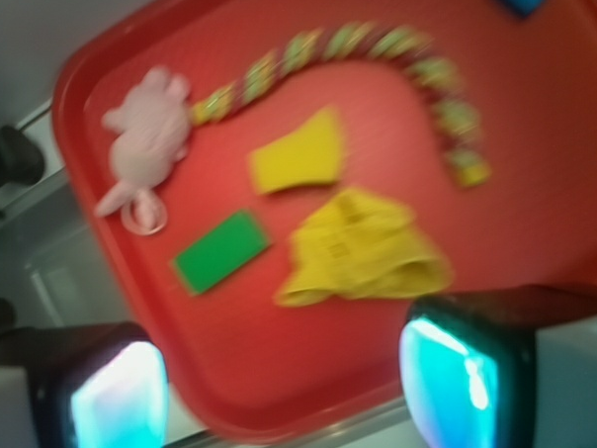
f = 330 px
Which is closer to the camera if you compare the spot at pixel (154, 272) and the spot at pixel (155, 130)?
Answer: The spot at pixel (155, 130)
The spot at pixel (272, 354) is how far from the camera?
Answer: 21.9 cm
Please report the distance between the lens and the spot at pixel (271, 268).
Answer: 21.7 cm
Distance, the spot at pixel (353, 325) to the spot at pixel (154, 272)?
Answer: 14.1 cm
